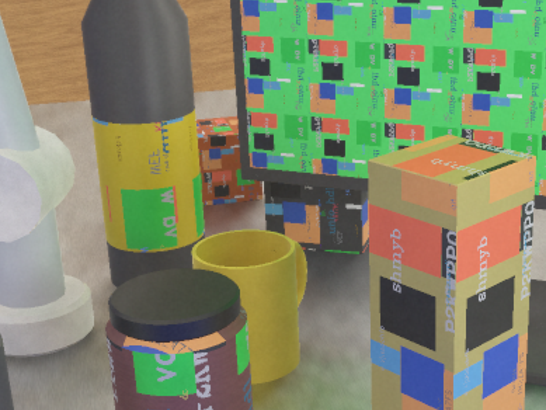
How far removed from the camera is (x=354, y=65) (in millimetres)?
827

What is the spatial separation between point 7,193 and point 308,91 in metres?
0.24

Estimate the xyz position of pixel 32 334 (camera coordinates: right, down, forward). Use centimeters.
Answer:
(-18.5, 10.1, 84.3)

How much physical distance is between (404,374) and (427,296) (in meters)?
0.06

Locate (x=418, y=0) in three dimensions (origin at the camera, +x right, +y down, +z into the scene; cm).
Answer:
(10.8, -15.1, 78.9)

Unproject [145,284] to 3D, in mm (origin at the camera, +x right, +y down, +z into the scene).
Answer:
(-82, 52, 698)

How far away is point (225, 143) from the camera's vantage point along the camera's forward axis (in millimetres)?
1146

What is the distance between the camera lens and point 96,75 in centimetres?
90.2

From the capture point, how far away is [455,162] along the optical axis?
2.023 ft

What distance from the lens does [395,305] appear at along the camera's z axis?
25.31 inches

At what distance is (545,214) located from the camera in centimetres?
109.4

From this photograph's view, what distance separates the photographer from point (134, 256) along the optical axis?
94.5cm

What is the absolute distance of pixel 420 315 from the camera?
2.060 feet

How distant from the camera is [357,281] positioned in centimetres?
95.7
